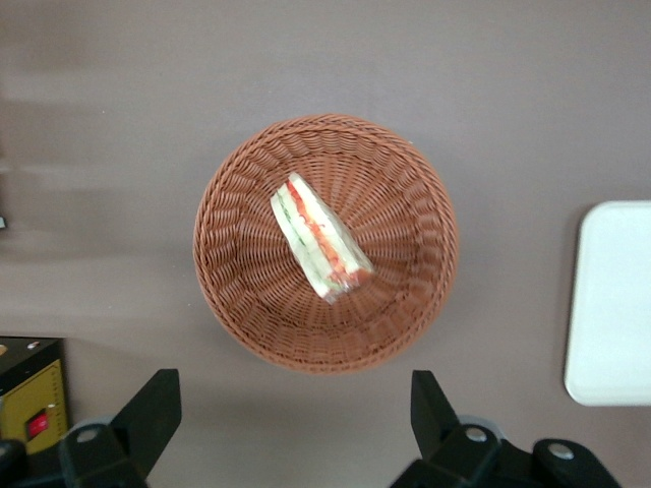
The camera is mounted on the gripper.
**Question:** does the surface at (396, 78) sit closer to the lens than the surface at (448, 384) does
**Answer:** Yes.

**Question:** does the basket at (237, 267) sit closer to the lens than the surface at (401, 158) does
**Answer:** No.

**Question:** The surface at (371, 281) — depth? Answer in centimetres. Number only.
**Answer:** 48.6

**Question:** What's the distance to the surface at (573, 79) from the camera position? Answer in centimetres. Number only.
**Answer:** 45.4

**Question:** the surface at (398, 104) further than 64 centimeters from cam
**Answer:** No.

**Question:** Depth of the surface at (631, 285) from the viewer? Answer in centimetres. Number only.
**Answer:** 49.5

